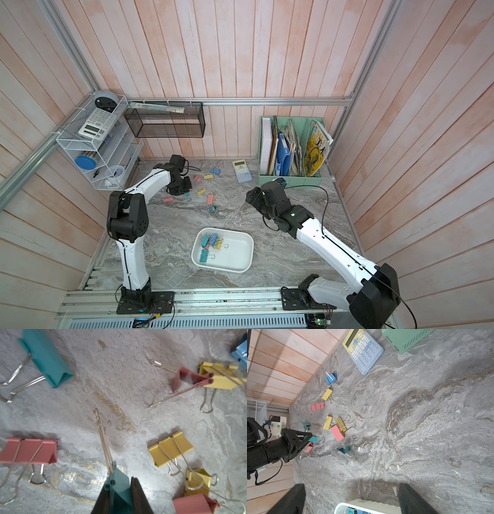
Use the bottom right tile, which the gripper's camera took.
(1) How far is it from the fingertips to the white storage box seen at [342, 507]?
Options: 23.3 inches | 10.8 inches | 5.0 inches
Solution: 10.8 inches
